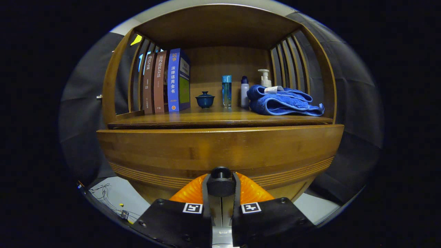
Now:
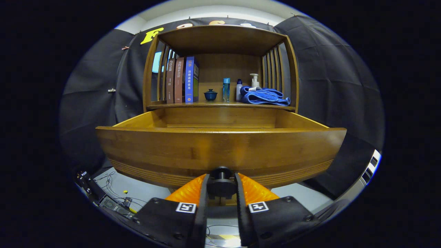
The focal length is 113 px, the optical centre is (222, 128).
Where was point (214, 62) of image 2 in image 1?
[210, 57]
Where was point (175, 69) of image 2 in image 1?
[155, 66]
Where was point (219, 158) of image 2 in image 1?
moved
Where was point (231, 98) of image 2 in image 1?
[234, 103]
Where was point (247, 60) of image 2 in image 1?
[252, 54]
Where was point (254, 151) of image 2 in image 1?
moved
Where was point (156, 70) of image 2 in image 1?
hidden
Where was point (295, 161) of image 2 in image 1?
moved
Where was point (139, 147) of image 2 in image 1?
moved
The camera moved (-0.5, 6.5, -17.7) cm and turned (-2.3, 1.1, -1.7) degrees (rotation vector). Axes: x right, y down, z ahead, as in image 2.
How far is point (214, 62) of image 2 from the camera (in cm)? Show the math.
Match in image 1: (210, 57)
Lens distortion: too large to triangulate
Depth by eye ~ 60.3 cm
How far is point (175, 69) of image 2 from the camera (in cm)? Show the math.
Match in image 1: (155, 66)
Lens distortion: too large to triangulate
Depth by eye ~ 44.6 cm
